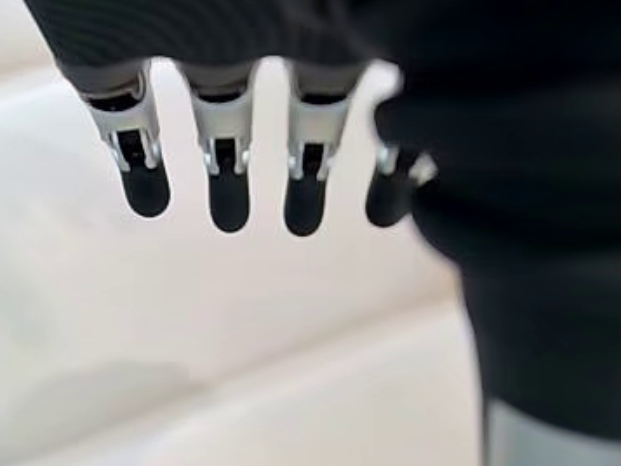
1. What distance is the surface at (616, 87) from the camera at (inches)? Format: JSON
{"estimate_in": 1.8}
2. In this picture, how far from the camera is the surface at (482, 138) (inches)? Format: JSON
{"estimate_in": 2.1}
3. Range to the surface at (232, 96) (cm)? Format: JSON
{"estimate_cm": 14.0}
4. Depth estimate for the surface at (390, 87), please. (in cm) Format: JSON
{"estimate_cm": 32.0}
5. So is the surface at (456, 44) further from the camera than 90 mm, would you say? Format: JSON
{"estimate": false}
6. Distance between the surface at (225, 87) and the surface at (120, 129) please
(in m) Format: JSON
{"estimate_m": 0.034}
